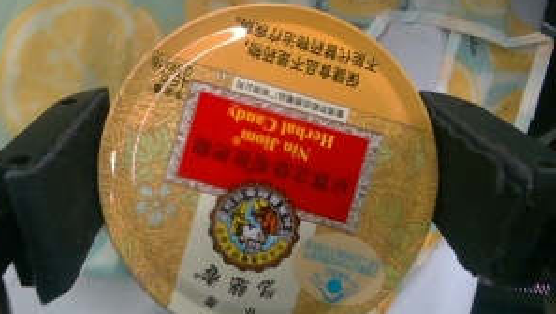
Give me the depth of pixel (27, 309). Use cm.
The depth is 16.3 cm.
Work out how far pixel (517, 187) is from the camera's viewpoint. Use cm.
Around 6.7 cm.
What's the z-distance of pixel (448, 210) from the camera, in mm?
83 mm, roughly.
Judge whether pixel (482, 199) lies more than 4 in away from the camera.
nope
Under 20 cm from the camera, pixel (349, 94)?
yep
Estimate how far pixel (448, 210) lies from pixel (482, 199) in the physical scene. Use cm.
~1.0 cm
